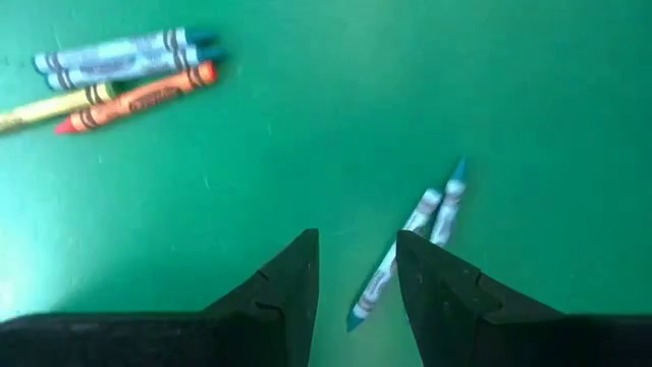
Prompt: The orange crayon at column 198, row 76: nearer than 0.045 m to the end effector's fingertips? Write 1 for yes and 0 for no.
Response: 0

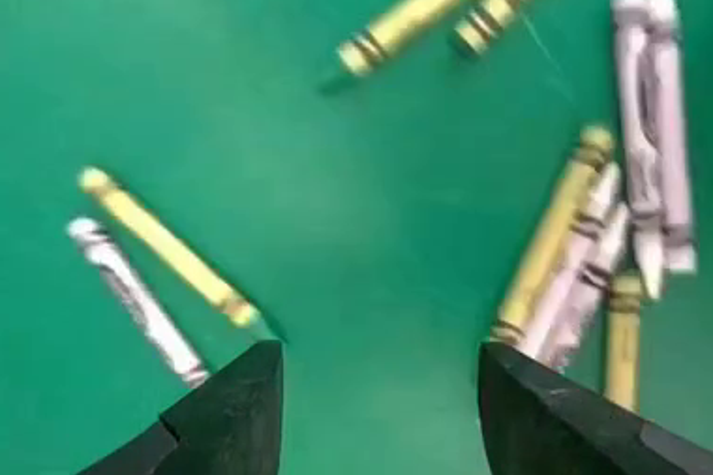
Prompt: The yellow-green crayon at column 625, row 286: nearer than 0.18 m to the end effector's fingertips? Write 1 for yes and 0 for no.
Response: 1

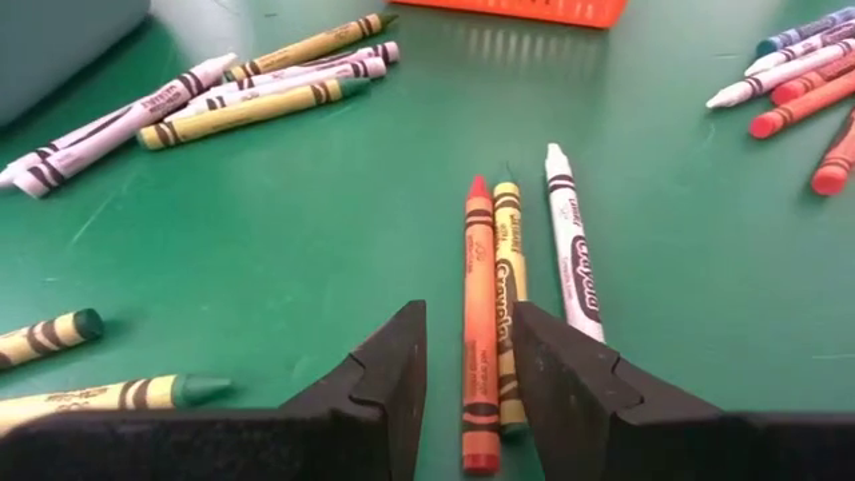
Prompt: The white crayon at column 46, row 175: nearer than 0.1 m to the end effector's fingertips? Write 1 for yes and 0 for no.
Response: 0

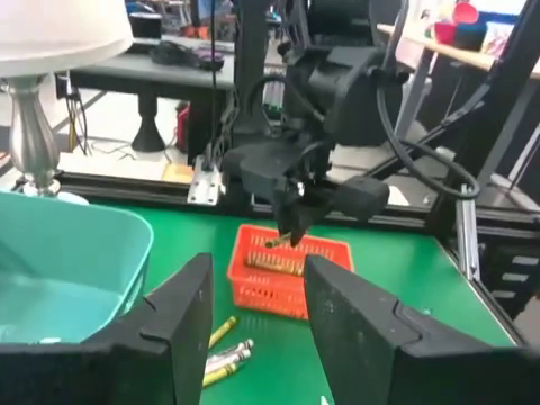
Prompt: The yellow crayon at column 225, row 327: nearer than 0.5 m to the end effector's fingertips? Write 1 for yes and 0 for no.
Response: 1

